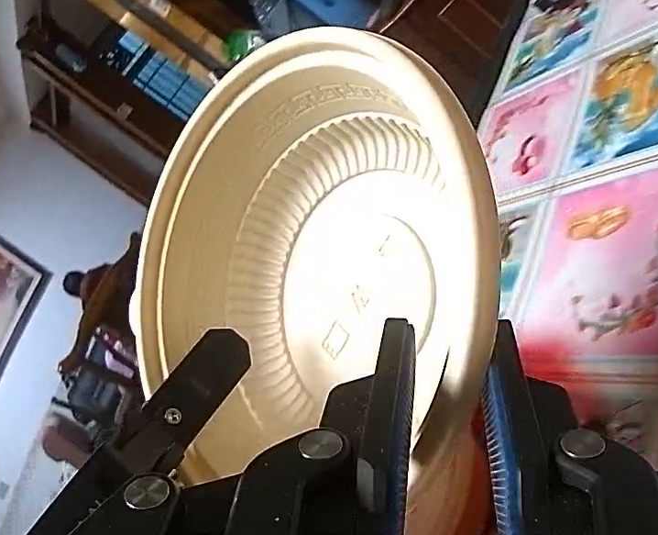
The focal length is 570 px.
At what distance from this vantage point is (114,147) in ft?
15.125

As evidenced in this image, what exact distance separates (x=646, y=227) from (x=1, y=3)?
148.66 inches

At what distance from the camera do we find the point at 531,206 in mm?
398

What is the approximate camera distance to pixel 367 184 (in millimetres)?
177

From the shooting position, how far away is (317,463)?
0.256ft

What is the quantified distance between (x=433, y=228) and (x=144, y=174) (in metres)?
4.896

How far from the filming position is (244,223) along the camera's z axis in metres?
0.204

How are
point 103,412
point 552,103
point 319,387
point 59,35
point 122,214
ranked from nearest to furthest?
point 319,387 → point 552,103 → point 59,35 → point 103,412 → point 122,214

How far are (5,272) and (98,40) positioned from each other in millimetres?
2062

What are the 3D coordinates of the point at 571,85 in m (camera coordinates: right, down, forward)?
(0.204, -0.154, 0.432)

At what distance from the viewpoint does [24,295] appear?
434.3 cm

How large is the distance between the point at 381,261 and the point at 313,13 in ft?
5.662

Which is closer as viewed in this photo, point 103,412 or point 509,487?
point 509,487

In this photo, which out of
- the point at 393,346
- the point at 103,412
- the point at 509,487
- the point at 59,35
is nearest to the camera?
the point at 509,487

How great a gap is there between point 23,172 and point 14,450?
7.684 ft

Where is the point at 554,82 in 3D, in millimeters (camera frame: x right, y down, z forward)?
(200, -166, 458)

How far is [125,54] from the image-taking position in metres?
4.187

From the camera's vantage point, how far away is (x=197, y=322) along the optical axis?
20.2 cm

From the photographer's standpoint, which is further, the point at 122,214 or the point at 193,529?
the point at 122,214

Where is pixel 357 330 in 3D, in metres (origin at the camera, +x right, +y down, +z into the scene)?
(0.009, 0.020, 0.181)

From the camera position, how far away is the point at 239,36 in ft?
6.408

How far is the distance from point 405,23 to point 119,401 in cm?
354.2

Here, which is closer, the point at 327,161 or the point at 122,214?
the point at 327,161
